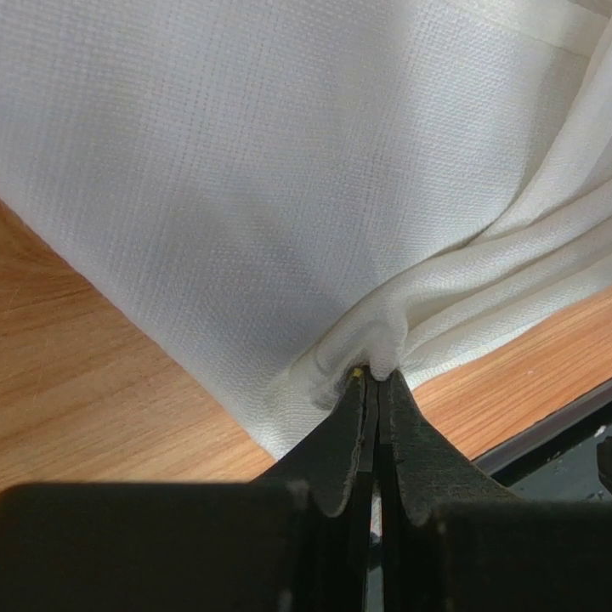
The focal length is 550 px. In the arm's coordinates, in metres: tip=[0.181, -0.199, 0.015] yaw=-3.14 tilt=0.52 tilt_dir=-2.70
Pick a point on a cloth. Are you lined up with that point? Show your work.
Cloth: pixel (341, 179)
Going straight down, the gripper lands at: (364, 362)
Offset right in the picture ≈ -0.006 m
Offset up in the picture ≈ 0.057 m
Picture right, in the arm's axes = (cos(yaw), sin(yaw)) = (cos(-3.14), sin(-3.14)) = (-1.000, -0.002)
Picture up, in the arm's axes = (-sin(yaw), cos(yaw)) = (0.002, -1.000)
Move = offset right × picture right + offset up × picture up = -0.006 × (-1.000, -0.002) + 0.057 × (0.002, -1.000) = (0.006, -0.057) m
Target = tip + move = (0.181, -0.199) + (0.006, -0.057) = (0.187, -0.256) m
Distance to move = √(0.006² + (-0.057)²) = 0.057 m
Lined up (within 0.02 m)? 0.057 ≥ 0.02, so no
